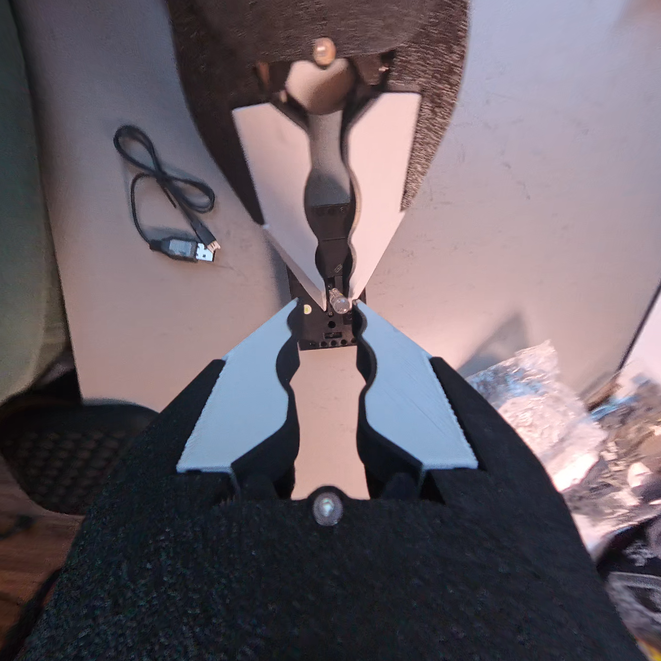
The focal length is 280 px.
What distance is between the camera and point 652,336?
0.774 feet

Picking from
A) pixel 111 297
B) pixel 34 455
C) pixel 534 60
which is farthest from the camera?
pixel 34 455

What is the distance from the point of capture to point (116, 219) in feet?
0.701

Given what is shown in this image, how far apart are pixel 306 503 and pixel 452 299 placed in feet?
0.707

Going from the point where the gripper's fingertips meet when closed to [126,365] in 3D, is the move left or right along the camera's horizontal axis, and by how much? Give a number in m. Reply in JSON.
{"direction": "left", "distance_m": 0.188}

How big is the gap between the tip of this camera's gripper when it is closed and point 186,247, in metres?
0.134

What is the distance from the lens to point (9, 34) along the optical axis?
0.527 feet

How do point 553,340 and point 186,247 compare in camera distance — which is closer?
point 186,247

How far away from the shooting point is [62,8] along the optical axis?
17.3 centimetres

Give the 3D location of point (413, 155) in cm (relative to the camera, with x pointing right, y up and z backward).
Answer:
(3.2, 6.8, -10.9)

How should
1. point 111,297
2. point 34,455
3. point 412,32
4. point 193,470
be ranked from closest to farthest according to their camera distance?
point 193,470 < point 412,32 < point 111,297 < point 34,455

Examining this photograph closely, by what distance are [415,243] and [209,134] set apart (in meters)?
0.162

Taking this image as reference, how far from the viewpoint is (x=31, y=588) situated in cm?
148.3

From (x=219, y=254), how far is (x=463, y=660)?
0.238 meters

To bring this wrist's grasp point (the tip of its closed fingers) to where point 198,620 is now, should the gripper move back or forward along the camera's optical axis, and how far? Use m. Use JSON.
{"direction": "back", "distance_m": 0.113}

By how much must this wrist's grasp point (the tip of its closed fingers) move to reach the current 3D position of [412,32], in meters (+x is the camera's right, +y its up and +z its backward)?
(0.025, 0.075, 0.070)

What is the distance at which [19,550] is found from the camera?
1.383 metres

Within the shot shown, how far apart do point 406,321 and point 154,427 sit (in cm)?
20.4

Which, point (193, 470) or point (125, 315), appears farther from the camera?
point (125, 315)

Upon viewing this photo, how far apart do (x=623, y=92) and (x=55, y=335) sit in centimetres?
47.3

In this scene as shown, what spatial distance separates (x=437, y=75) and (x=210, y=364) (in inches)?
4.83

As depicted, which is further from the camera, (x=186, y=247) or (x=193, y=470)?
(x=186, y=247)

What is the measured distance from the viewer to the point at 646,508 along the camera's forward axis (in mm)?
276

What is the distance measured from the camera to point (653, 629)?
0.271 m

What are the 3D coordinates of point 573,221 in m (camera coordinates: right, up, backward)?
(0.184, 0.082, -0.211)

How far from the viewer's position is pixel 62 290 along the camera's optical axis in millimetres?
233

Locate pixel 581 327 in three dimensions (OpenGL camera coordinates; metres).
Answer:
(0.215, 0.003, -0.238)
